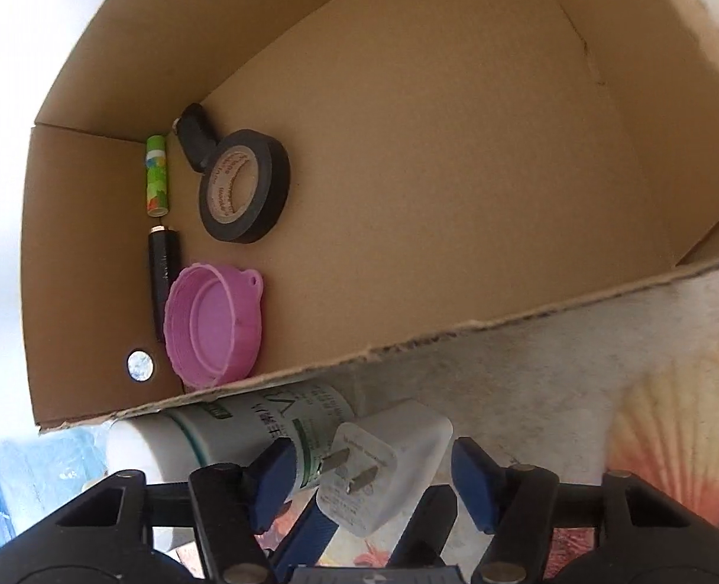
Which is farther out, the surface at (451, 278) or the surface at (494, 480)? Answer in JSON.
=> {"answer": "surface at (451, 278)"}
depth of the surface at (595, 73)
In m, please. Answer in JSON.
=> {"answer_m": 0.142}
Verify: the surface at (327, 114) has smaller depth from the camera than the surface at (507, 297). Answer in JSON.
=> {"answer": false}
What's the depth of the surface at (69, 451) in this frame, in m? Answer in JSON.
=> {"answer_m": 0.494}
